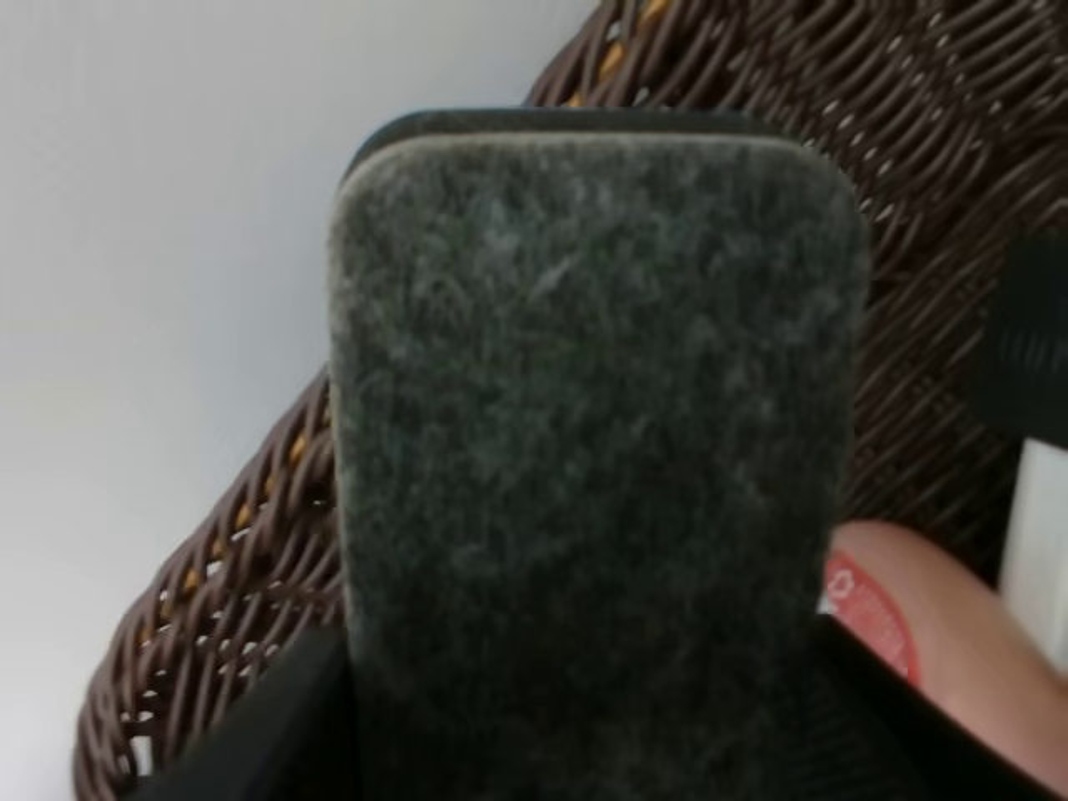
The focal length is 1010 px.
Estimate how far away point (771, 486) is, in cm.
10.4
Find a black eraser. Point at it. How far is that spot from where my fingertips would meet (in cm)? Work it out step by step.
Where the fingertips would meet: pixel (570, 654), depth ≈ 12.4 cm
Black eraser: pixel (593, 451), depth ≈ 10.2 cm
Forward = object depth − fingertip depth = 10.2 − 12.4 = -2.2 cm
Right of the fingertips ≈ 0.2 cm
Down from the fingertips ≈ -2.6 cm
Total distance = √(forward² + right² + down²) = √((-2.2)² + 0.2² + (-2.6)²) = 3.4 cm
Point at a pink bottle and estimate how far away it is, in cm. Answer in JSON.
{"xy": [933, 624], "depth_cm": 17.8}
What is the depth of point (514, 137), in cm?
9.3
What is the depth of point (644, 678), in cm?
11.2
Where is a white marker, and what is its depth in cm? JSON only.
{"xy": [1038, 541], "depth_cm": 19.1}
